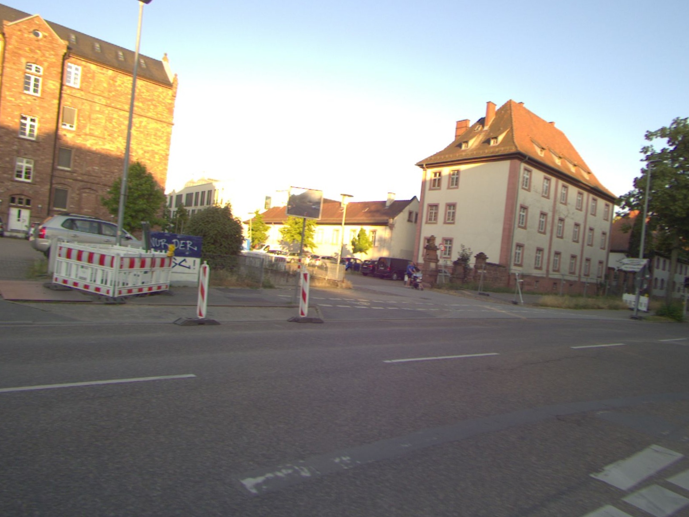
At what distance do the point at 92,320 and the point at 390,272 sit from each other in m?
31.8

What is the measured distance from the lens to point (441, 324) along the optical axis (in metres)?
13.0

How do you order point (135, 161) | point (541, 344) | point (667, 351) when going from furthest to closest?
point (135, 161) → point (667, 351) → point (541, 344)

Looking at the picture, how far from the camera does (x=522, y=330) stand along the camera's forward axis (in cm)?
1306

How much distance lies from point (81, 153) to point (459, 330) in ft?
148

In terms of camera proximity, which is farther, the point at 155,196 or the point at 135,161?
the point at 135,161

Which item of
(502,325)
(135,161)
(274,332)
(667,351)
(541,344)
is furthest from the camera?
(135,161)

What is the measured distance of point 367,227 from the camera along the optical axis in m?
52.0

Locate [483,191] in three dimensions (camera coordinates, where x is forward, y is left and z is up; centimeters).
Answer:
(3972, -1278, 591)

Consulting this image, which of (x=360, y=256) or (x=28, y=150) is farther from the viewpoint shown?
(x=360, y=256)

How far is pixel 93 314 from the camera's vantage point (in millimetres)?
8964

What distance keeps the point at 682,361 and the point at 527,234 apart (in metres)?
30.7

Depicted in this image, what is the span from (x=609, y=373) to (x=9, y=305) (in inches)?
450

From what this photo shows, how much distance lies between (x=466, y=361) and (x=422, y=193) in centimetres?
3926

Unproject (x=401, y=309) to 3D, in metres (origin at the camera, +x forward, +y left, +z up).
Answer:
(15.80, -2.08, -1.78)

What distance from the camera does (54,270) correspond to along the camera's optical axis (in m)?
12.9

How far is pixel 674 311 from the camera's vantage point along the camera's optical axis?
89.3ft

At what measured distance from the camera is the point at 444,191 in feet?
142

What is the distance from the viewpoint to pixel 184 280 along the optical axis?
1435 centimetres

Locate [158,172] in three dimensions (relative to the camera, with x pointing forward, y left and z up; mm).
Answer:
(48663, 20137, 8959)

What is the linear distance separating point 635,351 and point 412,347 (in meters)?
6.79

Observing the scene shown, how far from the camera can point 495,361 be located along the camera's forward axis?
25.7 ft

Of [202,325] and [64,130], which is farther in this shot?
[64,130]
